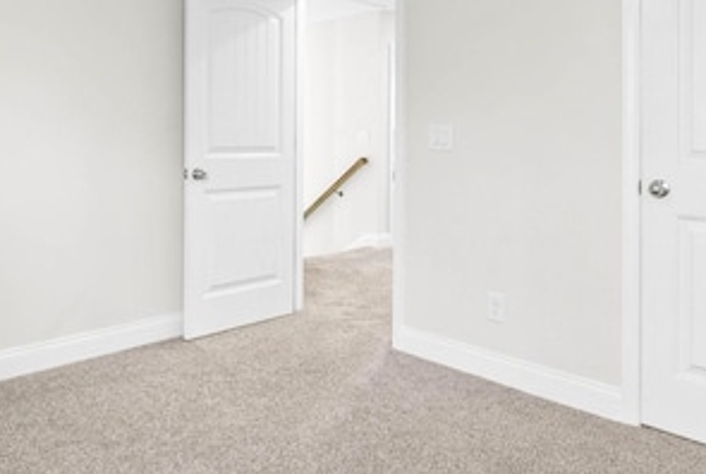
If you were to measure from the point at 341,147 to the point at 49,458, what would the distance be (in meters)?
4.60

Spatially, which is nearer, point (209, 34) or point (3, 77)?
point (3, 77)

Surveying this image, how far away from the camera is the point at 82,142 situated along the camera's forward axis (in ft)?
10.2

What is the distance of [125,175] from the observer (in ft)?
11.0

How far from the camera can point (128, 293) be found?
3.43m

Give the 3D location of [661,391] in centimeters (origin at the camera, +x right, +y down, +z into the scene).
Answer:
(113, 54, 282)

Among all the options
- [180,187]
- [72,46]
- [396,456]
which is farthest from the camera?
[180,187]

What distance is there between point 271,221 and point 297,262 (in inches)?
14.1

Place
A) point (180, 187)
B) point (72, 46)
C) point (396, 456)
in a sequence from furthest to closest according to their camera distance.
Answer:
1. point (180, 187)
2. point (72, 46)
3. point (396, 456)

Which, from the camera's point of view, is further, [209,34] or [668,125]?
[209,34]

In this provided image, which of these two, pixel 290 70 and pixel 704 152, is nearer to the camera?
pixel 704 152

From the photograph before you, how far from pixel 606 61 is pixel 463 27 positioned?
70 centimetres

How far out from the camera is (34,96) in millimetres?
2892

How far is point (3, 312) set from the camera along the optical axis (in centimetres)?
293

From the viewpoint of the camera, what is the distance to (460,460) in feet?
8.18

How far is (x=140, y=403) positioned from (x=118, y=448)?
40 cm

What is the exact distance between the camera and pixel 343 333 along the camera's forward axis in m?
3.87

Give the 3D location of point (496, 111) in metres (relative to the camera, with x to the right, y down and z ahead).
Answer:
(0.64, -0.60, 3.10)

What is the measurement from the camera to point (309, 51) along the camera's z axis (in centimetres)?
623

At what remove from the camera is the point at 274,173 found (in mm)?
3964

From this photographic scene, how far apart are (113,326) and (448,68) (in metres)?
2.15

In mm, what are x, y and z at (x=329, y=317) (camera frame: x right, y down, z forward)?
(-178, 461, 4191)

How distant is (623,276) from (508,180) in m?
0.60
